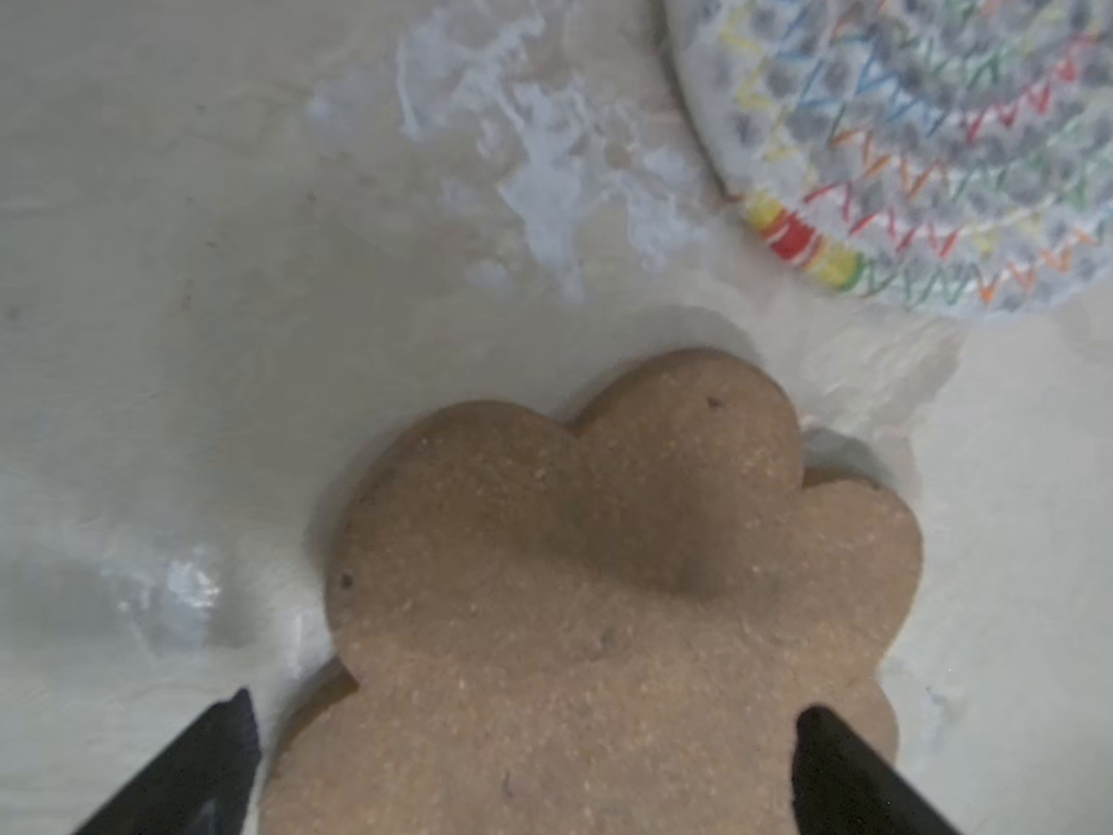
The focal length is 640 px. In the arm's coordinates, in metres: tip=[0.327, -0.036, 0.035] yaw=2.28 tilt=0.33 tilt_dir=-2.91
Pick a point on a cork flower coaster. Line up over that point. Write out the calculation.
Cork flower coaster: pixel (603, 595)
Going straight down, the gripper lands at: (500, 676)
Gap right in the picture ≈ 0.019 m
Gap up in the picture ≈ 0.013 m
Picture right, in the arm's axes = (cos(yaw), sin(yaw)) = (cos(2.28), sin(2.28)) = (-0.651, 0.759)
Picture up, in the arm's axes = (-sin(yaw), cos(yaw)) = (-0.759, -0.651)
Move = gap right * picture right + gap up * picture up = 0.019 * (-0.651, 0.759) + 0.013 * (-0.759, -0.651) = (-0.022, 0.006) m
Goal = tip + move = (0.327, -0.036) + (-0.022, 0.006) = (0.305, -0.030) m
Distance to move = sqrt((-0.022)^2 + 0.006^2) = 0.023 m
Already lined up (within 0.02 m)? 0.023 >= 0.02, so no
